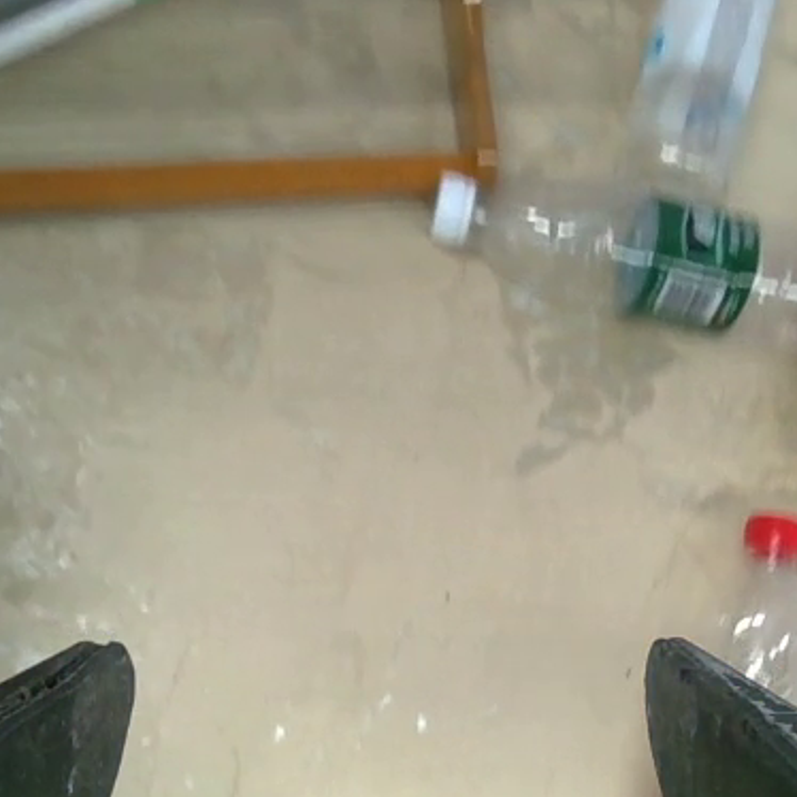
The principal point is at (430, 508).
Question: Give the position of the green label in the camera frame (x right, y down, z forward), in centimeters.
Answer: (13.1, -12.3, 45.8)

